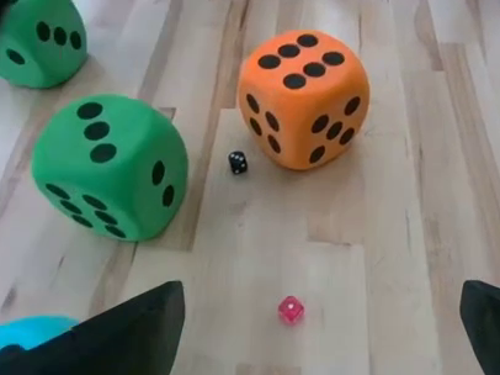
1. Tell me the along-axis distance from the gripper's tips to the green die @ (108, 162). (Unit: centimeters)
15.3 cm.
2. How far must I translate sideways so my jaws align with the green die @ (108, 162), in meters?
Left 0.124 m.
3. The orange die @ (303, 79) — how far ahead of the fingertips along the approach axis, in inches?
8.3 in.
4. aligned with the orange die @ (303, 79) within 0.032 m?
Nope.
